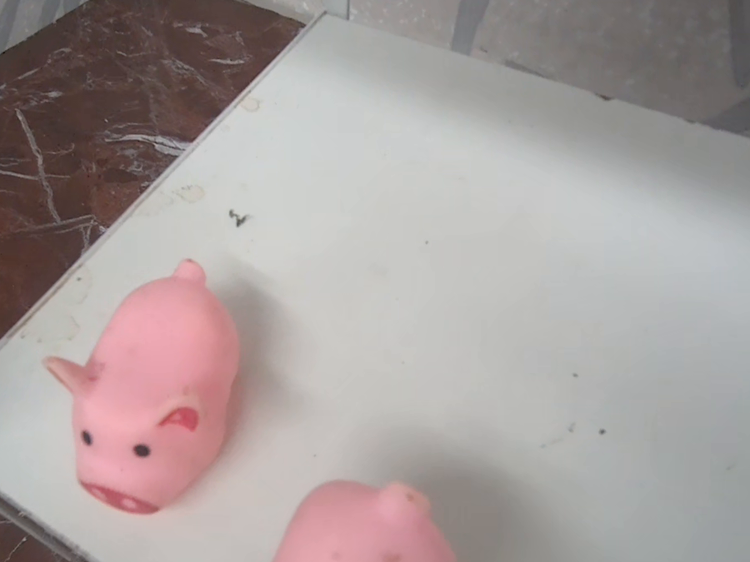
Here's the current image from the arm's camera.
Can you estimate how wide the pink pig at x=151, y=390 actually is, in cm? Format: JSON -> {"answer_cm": 3.7}
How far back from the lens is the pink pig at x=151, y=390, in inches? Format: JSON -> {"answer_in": 4.3}
